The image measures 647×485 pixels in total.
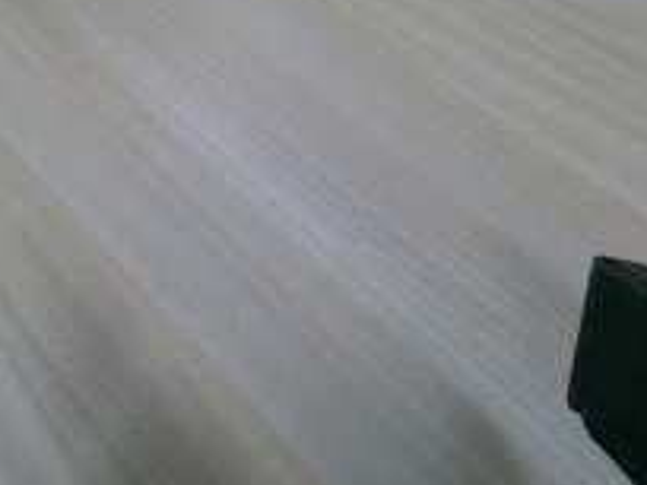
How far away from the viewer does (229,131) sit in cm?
14.9

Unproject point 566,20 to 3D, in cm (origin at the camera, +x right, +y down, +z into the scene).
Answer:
(5.5, -5.1, 16.8)

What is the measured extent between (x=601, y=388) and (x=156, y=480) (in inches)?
2.75

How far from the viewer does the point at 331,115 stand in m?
0.152

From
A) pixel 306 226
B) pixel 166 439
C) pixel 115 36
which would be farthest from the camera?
pixel 115 36

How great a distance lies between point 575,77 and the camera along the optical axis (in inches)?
6.32

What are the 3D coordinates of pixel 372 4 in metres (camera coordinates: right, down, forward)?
(0.011, -0.057, 0.168)

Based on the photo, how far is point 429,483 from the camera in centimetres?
11.9

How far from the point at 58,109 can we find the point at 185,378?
7.0 centimetres

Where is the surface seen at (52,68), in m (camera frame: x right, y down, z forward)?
(-0.064, -0.041, 0.154)

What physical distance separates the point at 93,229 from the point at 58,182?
0.58 inches

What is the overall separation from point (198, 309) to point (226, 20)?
0.074 metres

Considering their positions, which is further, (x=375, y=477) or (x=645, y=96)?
(x=645, y=96)

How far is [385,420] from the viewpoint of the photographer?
123 mm

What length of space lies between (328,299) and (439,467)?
0.114 feet

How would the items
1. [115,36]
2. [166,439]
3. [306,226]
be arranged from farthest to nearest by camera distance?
1. [115,36]
2. [306,226]
3. [166,439]

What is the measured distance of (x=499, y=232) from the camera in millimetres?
142

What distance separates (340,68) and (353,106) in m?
0.011

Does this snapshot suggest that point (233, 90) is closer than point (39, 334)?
No

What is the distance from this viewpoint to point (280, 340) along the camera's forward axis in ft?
0.420

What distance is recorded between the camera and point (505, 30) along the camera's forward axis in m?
0.166

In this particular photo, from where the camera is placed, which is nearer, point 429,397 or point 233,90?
point 429,397

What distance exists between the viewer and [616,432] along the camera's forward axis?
0.297 feet
